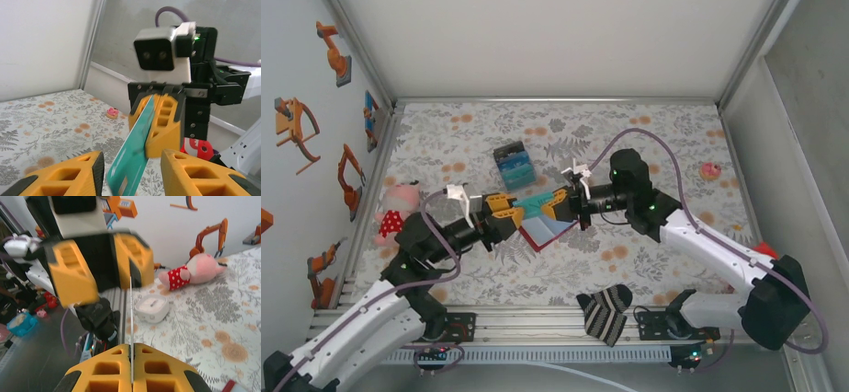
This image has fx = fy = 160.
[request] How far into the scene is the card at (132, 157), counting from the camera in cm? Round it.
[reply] 11
